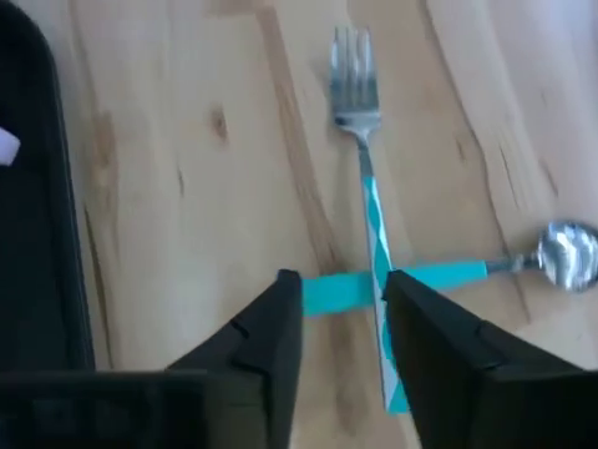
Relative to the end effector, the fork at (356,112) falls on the right.
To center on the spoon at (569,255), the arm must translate right.
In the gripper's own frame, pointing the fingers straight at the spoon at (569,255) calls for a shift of 13.3 centimeters to the right and 4.1 centimeters down.
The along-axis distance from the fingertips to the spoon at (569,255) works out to 11.1 centimeters.
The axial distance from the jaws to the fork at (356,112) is 15.0 centimeters.
